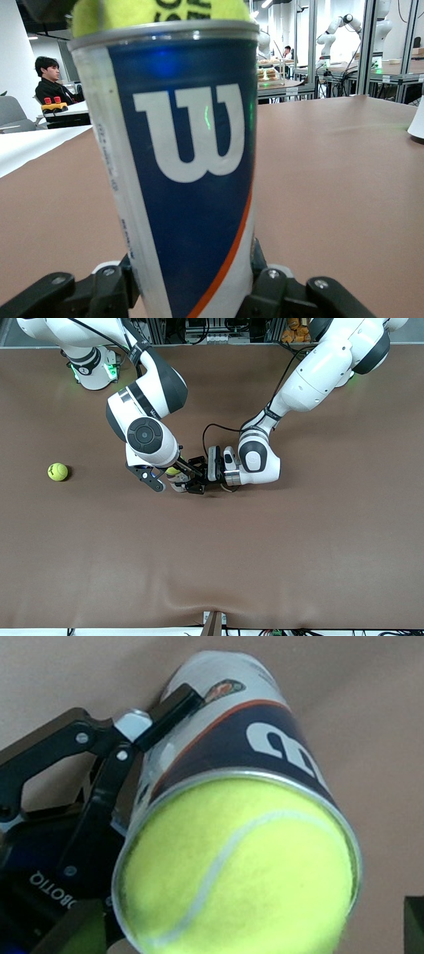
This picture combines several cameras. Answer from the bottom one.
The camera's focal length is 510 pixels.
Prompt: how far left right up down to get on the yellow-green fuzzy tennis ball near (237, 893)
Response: left: 0.3 centimeters / up: 1.6 centimeters

